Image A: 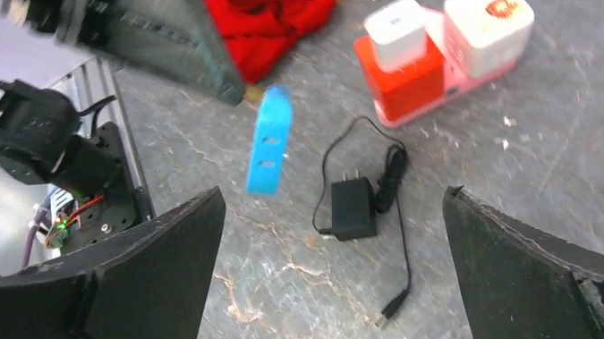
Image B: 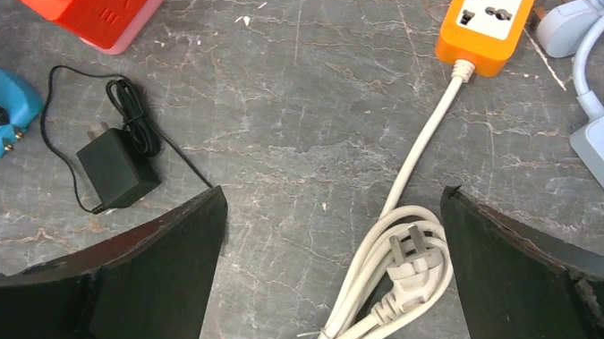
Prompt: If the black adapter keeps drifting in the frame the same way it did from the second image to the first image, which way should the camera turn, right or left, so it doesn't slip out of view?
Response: right

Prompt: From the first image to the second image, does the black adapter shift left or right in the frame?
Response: left

